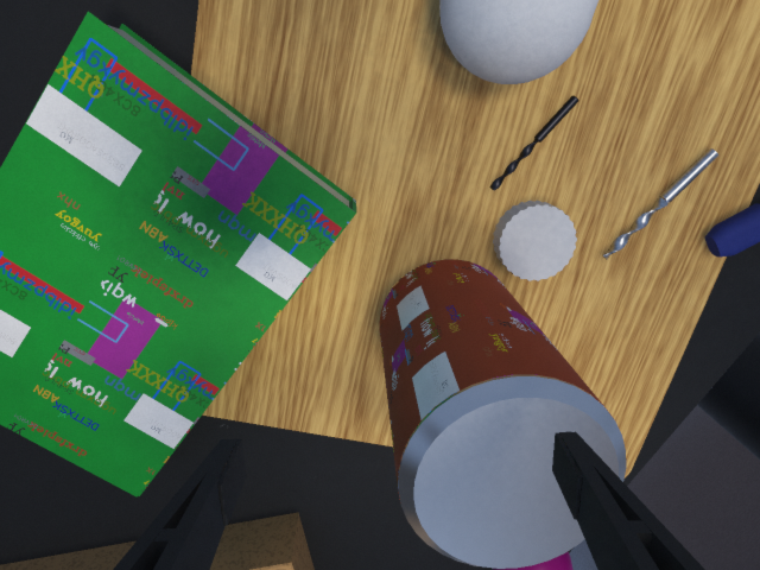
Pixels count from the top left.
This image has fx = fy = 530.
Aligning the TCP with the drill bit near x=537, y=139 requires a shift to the right.
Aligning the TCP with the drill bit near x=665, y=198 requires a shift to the right.
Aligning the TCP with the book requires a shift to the left.
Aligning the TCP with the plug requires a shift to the right.
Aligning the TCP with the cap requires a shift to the right.
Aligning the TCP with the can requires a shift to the right.
